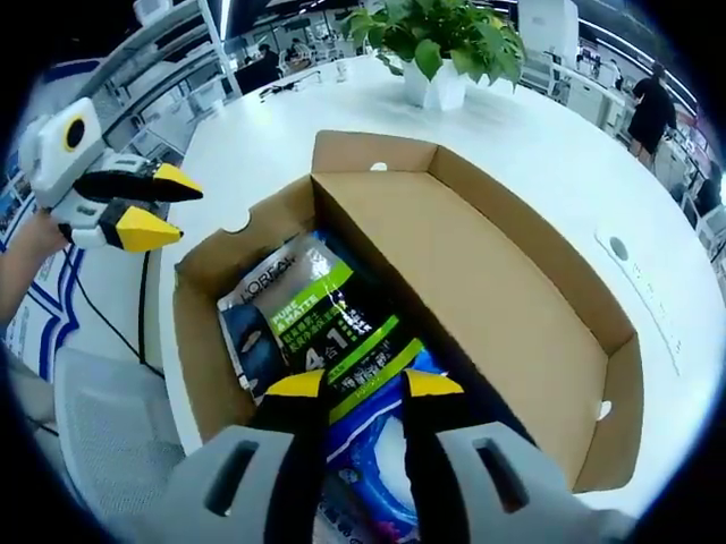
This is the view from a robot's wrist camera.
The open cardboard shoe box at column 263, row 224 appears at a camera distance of 19.4cm.
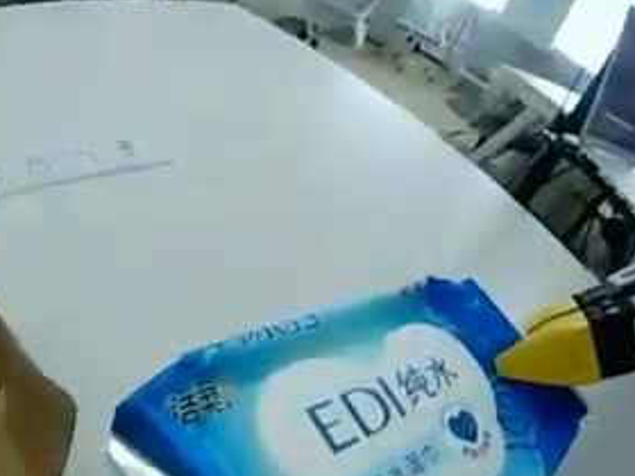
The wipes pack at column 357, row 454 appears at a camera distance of 13.5cm.
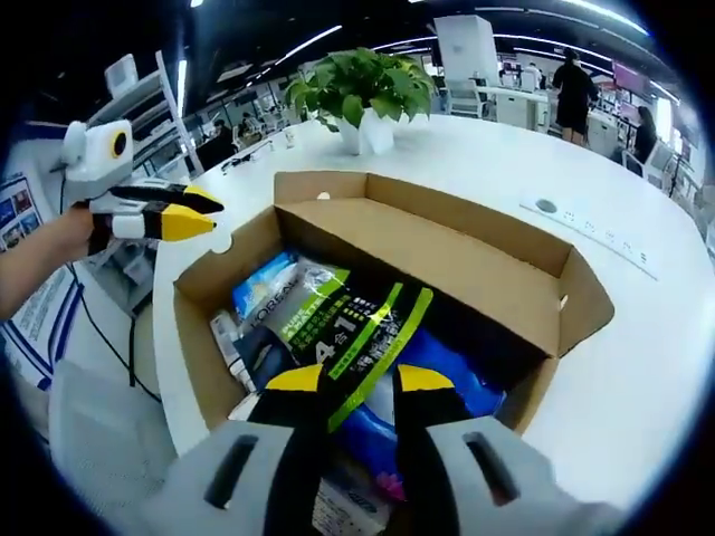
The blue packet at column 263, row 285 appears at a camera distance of 24.9cm.
